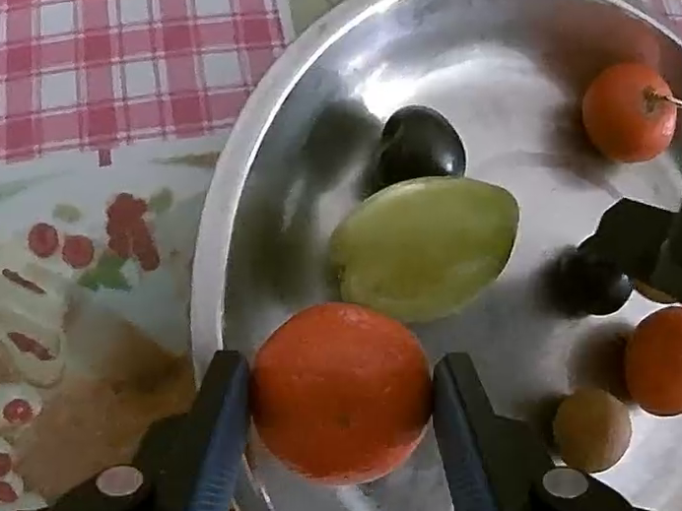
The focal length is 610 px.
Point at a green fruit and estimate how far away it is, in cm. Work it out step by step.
Location: (425, 245)
Edge pixels: (329, 249), (511, 249)
Size in pixels = 511 - 329 = 182 px
True size ~ 4.7 cm
Distance = focal length * true size / size in pixels = 610 * 4.7 / 182 = 15.8 cm
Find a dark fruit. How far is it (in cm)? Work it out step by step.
Location: (420, 143)
Edge pixels: (375, 150), (458, 137)
Size in pixels = sqrt((458 - 375)**2 + (150 - 137)**2) = 84 px
True size ~ 2.4 cm
Distance = focal length * true size / size in pixels = 610 * 2.4 / 84 = 17.4 cm
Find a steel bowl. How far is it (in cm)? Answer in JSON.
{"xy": [502, 45], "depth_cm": 20.0}
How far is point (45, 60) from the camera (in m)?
0.169
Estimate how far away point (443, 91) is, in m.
0.196
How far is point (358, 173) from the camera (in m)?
0.181
